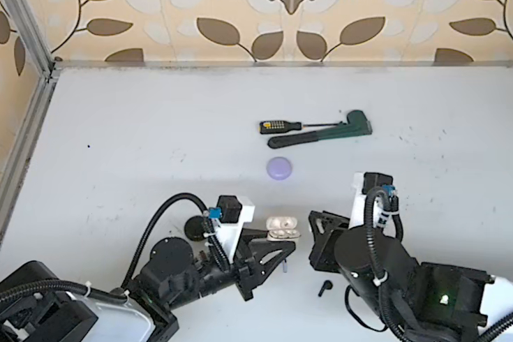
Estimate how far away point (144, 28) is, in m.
1.186
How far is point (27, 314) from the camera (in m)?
0.507
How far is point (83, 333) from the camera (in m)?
0.478
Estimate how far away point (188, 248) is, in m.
0.671
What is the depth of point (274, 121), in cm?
109.1
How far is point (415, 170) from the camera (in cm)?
104.9
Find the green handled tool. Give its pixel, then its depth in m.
(288, 133), 1.091 m
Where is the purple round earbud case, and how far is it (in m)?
(279, 167), 1.040 m
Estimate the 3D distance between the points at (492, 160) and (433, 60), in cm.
30.6
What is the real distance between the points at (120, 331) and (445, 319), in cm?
35.9
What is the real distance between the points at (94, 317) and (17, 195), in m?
0.628
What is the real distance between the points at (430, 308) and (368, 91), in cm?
71.2
